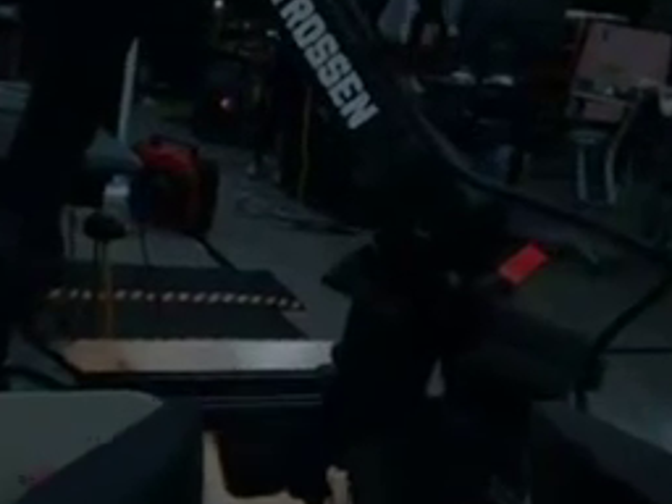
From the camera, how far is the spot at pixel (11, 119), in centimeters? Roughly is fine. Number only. 102
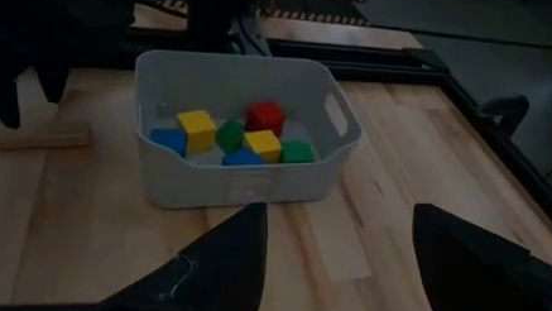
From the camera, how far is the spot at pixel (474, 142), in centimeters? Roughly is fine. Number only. 54
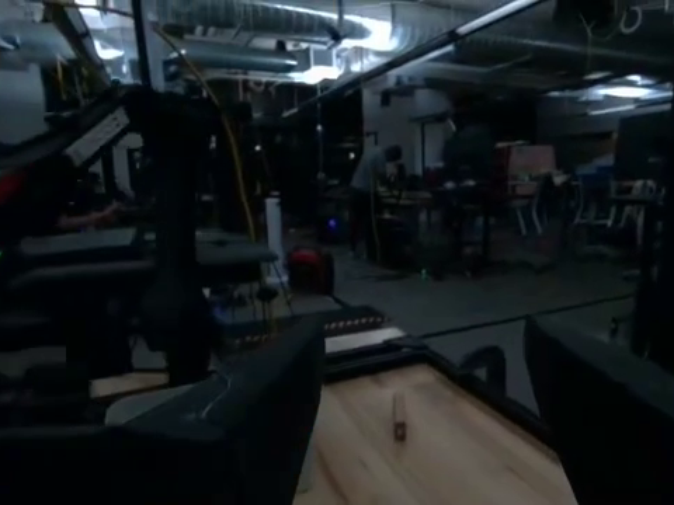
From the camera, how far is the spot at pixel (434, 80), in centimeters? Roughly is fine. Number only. 548
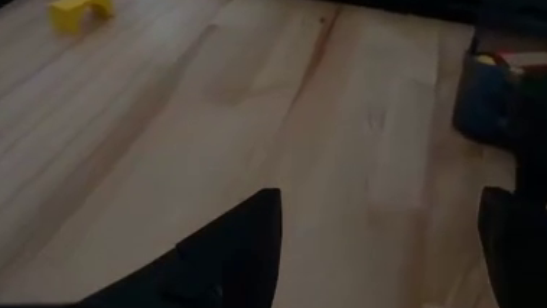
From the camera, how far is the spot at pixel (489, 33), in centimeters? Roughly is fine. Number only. 49
